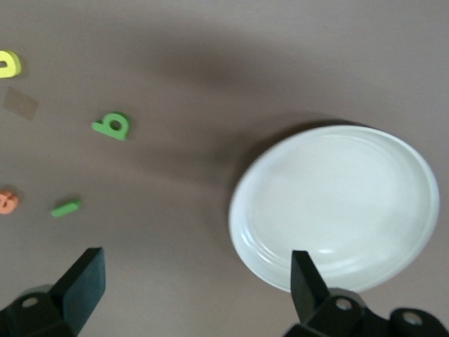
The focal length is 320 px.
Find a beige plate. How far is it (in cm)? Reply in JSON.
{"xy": [334, 206], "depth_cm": 32.7}
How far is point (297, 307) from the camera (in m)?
0.134
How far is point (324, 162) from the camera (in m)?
0.308
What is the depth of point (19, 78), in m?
0.292
